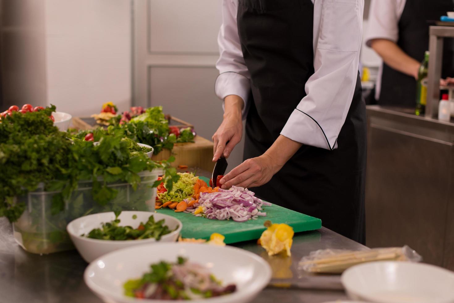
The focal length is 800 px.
Operator: I'm curious how long the yellow squash scrap at x=212, y=241 is. Measure in metres.
Robot: End to end, the yellow squash scrap at x=212, y=241 spans about 0.08 m.
Operator: I'm curious how long the sliced red onion at x=230, y=205 is. Measure in metres.
Robot: End to end, the sliced red onion at x=230, y=205 spans about 0.17 m.
Operator: I'm curious how long the small bowl on shelf at x=111, y=245 is. Measure in metres.
Robot: End to end, the small bowl on shelf at x=111, y=245 spans about 0.20 m.
Operator: For the small bowl on shelf at x=111, y=245 and the shredded cabbage at x=180, y=189, whose distance to the camera is larger?
Robot: As for the small bowl on shelf at x=111, y=245 and the shredded cabbage at x=180, y=189, the farther away is the shredded cabbage.
Operator: What is the direct line distance between the small bowl on shelf at x=111, y=245 and the shredded cabbage at x=180, y=189? Measure in metres.
Robot: The small bowl on shelf at x=111, y=245 and the shredded cabbage at x=180, y=189 are 0.41 m apart.
